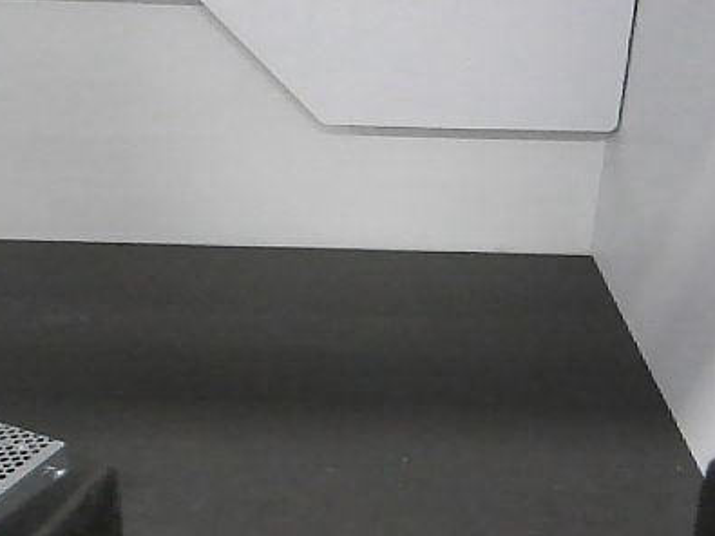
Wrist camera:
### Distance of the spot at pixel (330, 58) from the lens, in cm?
Approximately 76.7 cm.

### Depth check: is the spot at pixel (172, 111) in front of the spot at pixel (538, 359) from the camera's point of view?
No.

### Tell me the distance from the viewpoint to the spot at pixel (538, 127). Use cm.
Approximately 78.7 cm.

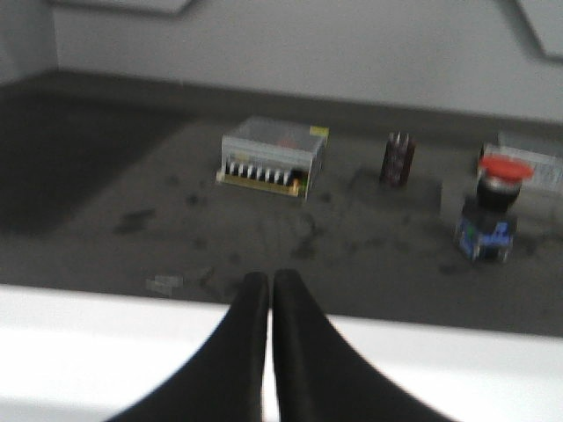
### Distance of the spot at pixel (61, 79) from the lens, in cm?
Approximately 81.7 cm.

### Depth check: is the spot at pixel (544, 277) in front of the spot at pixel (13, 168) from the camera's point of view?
Yes.

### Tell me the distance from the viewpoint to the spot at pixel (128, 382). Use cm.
Approximately 18.9 cm.

